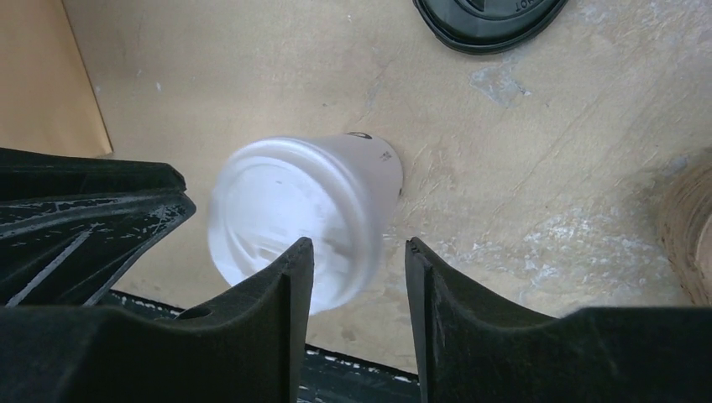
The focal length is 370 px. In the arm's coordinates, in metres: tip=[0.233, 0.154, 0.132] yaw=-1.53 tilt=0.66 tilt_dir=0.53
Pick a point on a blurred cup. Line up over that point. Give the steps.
Blurred cup: at (336, 197)
Going straight down, the gripper lands at: (365, 237)
Error right in the image ≈ -0.012 m
Error up in the image ≈ 0.018 m
Image right, in the arm's axes = (cos(yaw), sin(yaw)) = (cos(-1.53), sin(-1.53)) = (0.041, -0.999)
Image up, in the arm's axes = (-sin(yaw), cos(yaw)) = (0.999, 0.041)
Move = error right * image right + error up * image up = -0.012 * (0.041, -0.999) + 0.018 * (0.999, 0.041) = (0.017, 0.013) m
Goal = tip + move = (0.233, 0.154) + (0.017, 0.013) = (0.250, 0.167) m
Length of the move = sqrt(0.017^2 + 0.013^2) = 0.021 m
Lined up already (within 0.02 m)? 0.021 >= 0.02, so no
